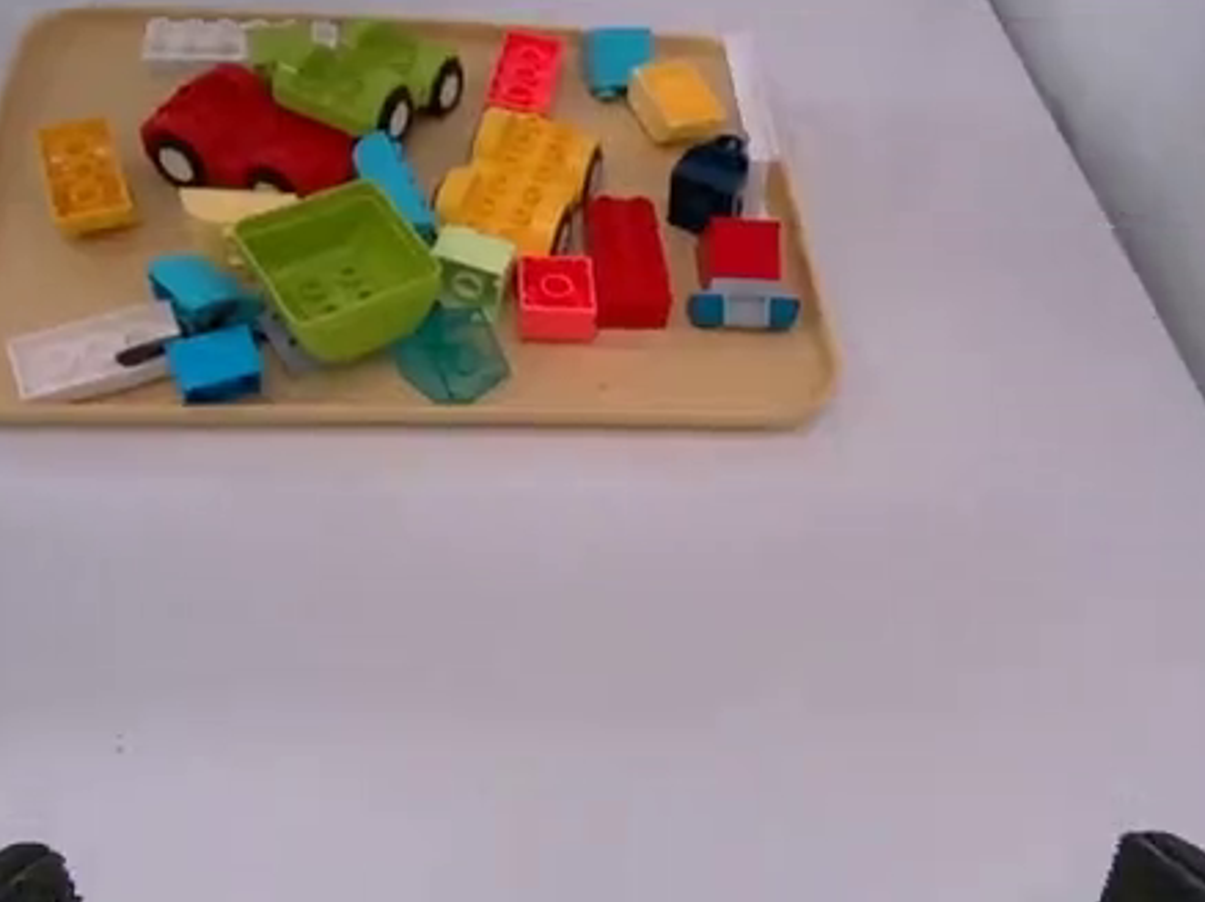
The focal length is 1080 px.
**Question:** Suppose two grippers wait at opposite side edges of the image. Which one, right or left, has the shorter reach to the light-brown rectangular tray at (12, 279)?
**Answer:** left

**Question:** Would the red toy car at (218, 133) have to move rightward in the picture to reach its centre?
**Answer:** yes

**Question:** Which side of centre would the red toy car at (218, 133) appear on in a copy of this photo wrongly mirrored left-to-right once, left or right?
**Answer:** right

